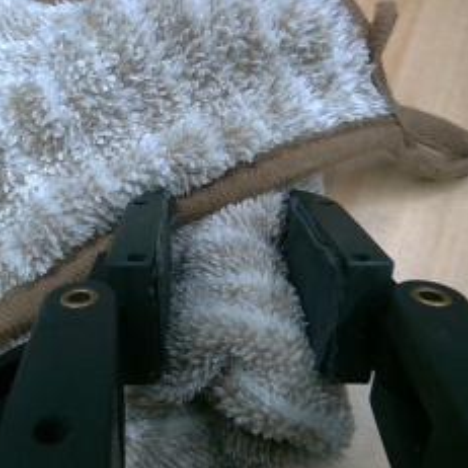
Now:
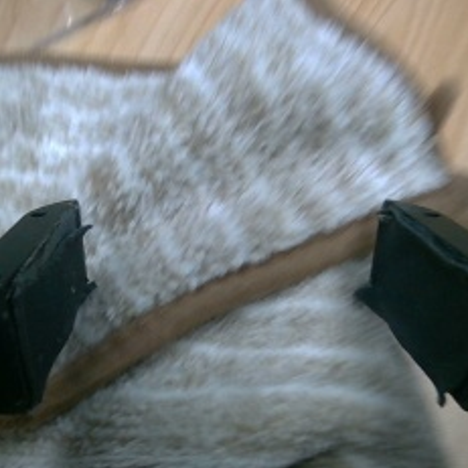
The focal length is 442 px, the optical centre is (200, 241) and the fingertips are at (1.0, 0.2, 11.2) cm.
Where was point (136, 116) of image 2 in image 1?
[60, 40]
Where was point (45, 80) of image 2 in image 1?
out of view
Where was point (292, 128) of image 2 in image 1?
[223, 49]
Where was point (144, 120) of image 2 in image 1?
[69, 44]
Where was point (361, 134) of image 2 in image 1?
[295, 56]
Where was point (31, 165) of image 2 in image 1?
out of view
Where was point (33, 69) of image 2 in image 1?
out of view
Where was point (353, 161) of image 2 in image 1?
[286, 85]
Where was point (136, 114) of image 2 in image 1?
[60, 38]
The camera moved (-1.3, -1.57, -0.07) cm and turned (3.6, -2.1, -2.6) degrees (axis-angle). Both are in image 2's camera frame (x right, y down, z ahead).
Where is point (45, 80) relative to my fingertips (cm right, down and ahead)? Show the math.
In image 1: out of view, so can't triangulate
Depth ≈ 13.7 cm
Right of the camera = (x − centre x) × depth / focal length = (45 − 200) × 13.7 / 442 = -4.8 cm
Down from the camera = (y − centre y) × depth / focal length = (80 − 241) × 13.7 / 442 = -5.0 cm
Offset = (right, down, depth) − fingertips = (-4.8, -5.0, 13.7) − (1.0, 0.2, 11.2) = (-5.8, -5.2, 2.5) cm
Between the fingers? no
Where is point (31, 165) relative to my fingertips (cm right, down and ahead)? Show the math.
In image 1: out of view, so can't triangulate
Depth ≈ 12.9 cm
Right of the camera = (x − centre x) × depth / focal length = (31 − 200) × 12.9 / 442 = -4.9 cm
Down from the camera = (y − centre y) × depth / focal length = (165 − 241) × 12.9 / 442 = -2.2 cm
Offset = (right, down, depth) − fingertips = (-4.9, -2.2, 12.9) − (1.0, 0.2, 11.2) = (-5.9, -2.4, 1.7) cm
Between the fingers? no
